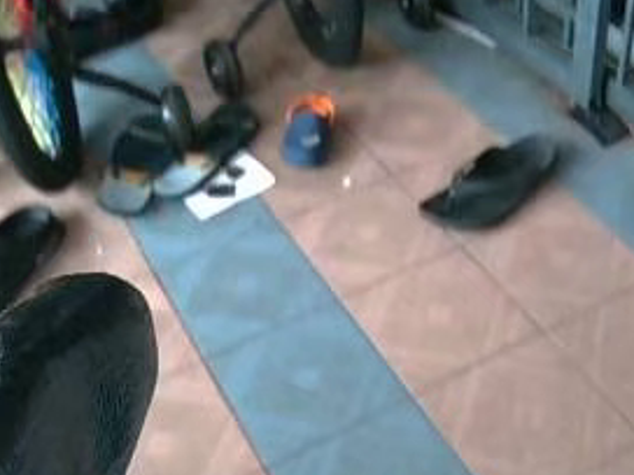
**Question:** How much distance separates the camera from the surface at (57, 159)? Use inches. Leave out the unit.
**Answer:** 52.6

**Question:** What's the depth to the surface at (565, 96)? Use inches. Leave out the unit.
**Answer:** 54.0

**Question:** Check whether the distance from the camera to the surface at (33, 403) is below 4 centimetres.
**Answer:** No

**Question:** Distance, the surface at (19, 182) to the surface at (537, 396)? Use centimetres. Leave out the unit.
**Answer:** 82.1

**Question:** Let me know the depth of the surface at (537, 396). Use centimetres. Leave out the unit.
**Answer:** 102.0

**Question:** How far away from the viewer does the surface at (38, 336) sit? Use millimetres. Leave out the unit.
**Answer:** 79

